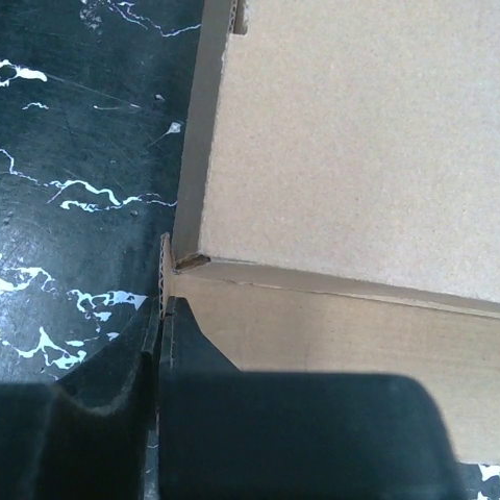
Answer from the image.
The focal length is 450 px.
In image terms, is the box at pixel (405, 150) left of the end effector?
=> no
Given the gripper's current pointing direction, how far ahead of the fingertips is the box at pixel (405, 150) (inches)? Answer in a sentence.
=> The along-axis distance from the fingertips to the box at pixel (405, 150) works out to 0.7 inches.
